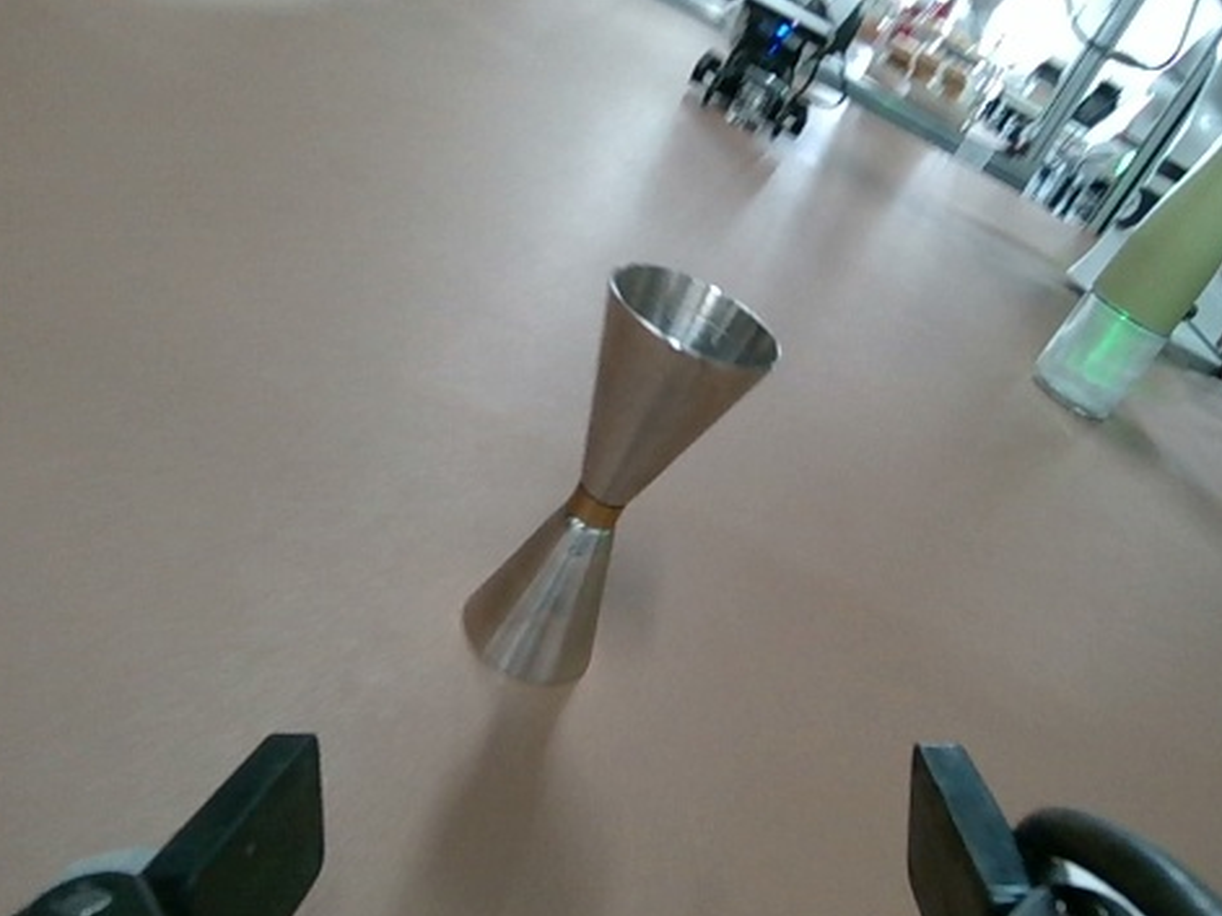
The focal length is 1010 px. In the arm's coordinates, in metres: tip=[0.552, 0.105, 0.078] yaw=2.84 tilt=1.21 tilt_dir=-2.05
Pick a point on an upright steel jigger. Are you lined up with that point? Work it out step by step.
Upright steel jigger: pixel (613, 470)
Where the gripper would land if it went straight down: below the image
Error right in the image ≈ -0.004 m
Error up in the image ≈ 0.113 m
Image right, in the arm's axes = (cos(yaw), sin(yaw)) = (cos(2.84), sin(2.84)) = (-0.955, 0.297)
Image up, in the arm's axes = (-sin(yaw), cos(yaw)) = (-0.297, -0.955)
Move = error right · image right + error up · image up = -0.004 · (-0.955, 0.297) + 0.113 · (-0.297, -0.955) = (-0.030, -0.109) m
Goal = tip + move = (0.552, 0.105) + (-0.030, -0.109) = (0.522, -0.004) m
Length of the move = √((-0.030)² + (-0.109)²) = 0.113 m
Lined up (within 0.02 m)? 0.113 ≥ 0.02, so no
